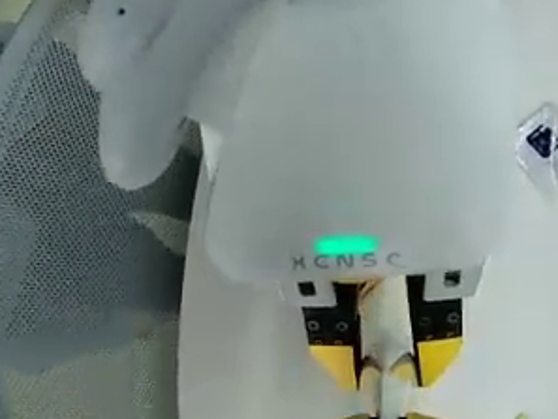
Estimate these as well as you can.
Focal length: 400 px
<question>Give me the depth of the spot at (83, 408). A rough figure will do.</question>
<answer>I'd estimate 0.29 metres.</answer>
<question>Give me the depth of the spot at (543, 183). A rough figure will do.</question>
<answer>I'd estimate 0.24 metres.</answer>
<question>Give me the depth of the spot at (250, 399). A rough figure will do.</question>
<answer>I'd estimate 0.28 metres.</answer>
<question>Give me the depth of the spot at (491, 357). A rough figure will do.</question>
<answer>I'd estimate 0.23 metres.</answer>
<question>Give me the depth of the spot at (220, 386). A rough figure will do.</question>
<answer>I'd estimate 0.29 metres.</answer>
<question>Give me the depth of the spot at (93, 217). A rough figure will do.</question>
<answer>I'd estimate 0.31 metres.</answer>
